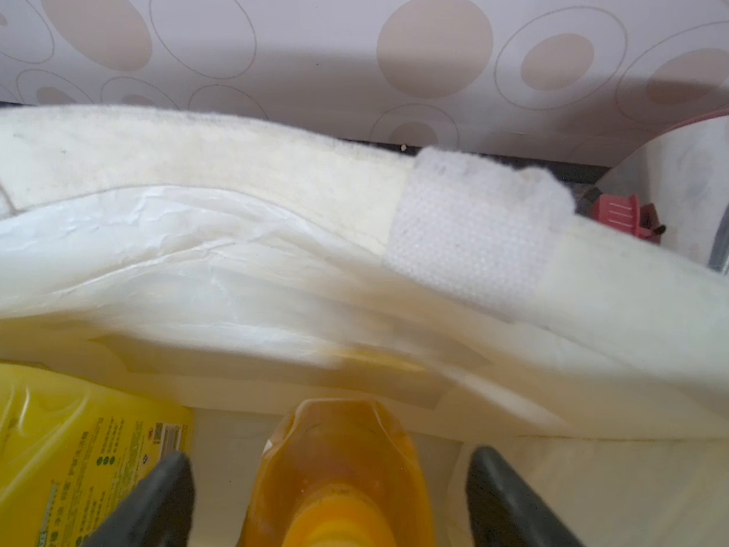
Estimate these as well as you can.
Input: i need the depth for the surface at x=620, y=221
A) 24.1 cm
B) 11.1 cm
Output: A
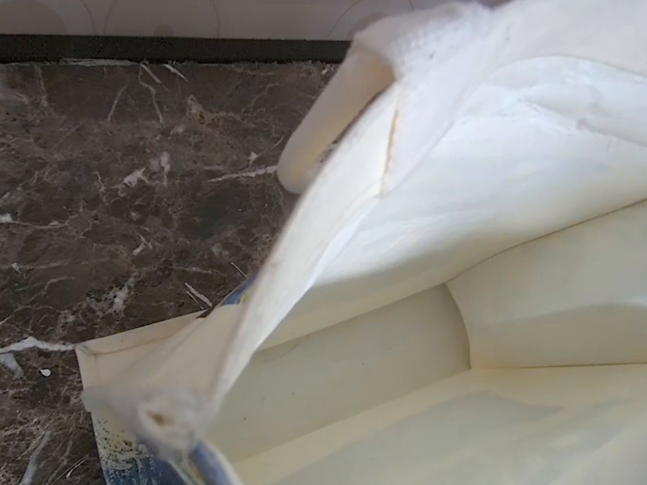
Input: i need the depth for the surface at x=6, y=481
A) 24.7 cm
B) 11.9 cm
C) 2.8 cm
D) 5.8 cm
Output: A
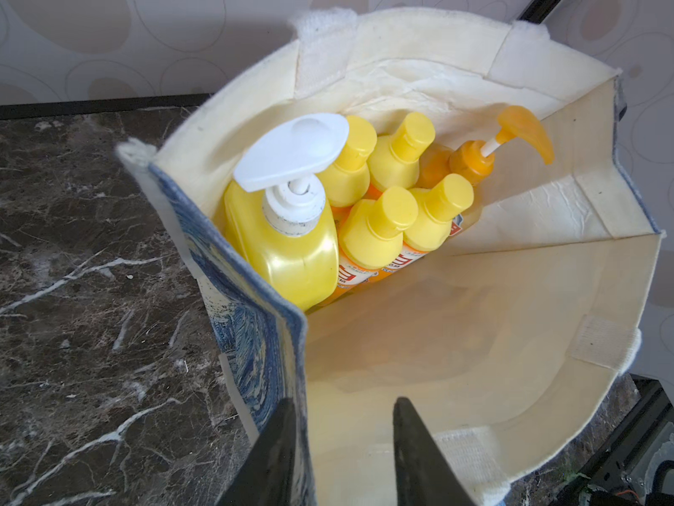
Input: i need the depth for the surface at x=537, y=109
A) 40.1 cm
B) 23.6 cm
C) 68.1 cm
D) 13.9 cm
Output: B
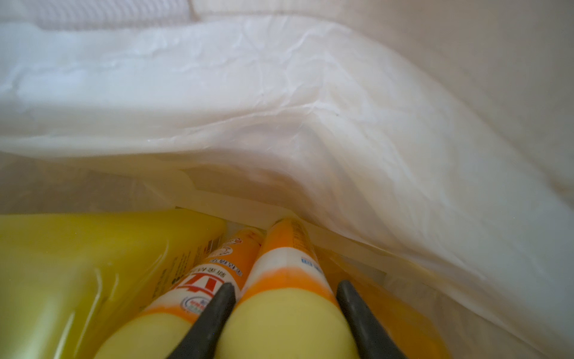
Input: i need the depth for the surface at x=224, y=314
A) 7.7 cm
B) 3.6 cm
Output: A
